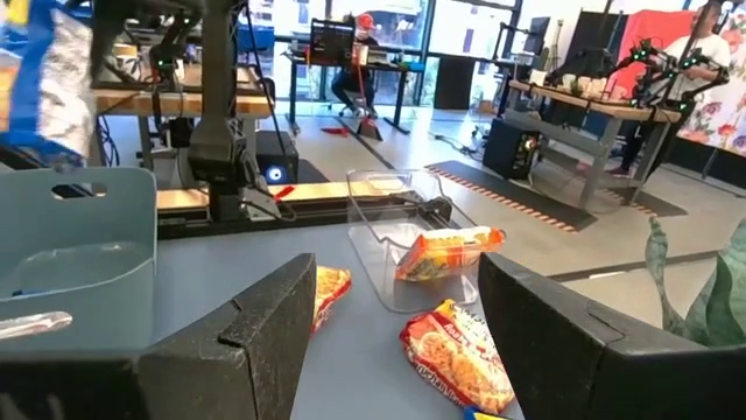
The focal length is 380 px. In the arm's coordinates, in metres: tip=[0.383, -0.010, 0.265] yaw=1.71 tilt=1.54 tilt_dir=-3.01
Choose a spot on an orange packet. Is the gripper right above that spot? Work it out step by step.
Orange packet: pixel (449, 252)
Going straight down, the gripper lands: below the picture
Offset right in the picture ≈ 0.100 m
Offset up in the picture ≈ 0.308 m
Picture right, in the arm's axes = (cos(yaw), sin(yaw)) = (cos(1.71), sin(1.71)) = (-0.139, 0.990)
Picture up, in the arm's axes = (-sin(yaw), cos(yaw)) = (-0.990, -0.139)
Move = offset right × picture right + offset up × picture up = 0.100 × (-0.139, 0.990) + 0.308 × (-0.990, -0.139) = (-0.319, 0.056) m
New position = tip + move = (0.383, -0.010) + (-0.319, 0.056) = (0.064, 0.046) m
Distance to move = √((-0.319)² + 0.056²) = 0.324 m
Lined up (within 0.02 m)? 0.324 ≥ 0.02, so no
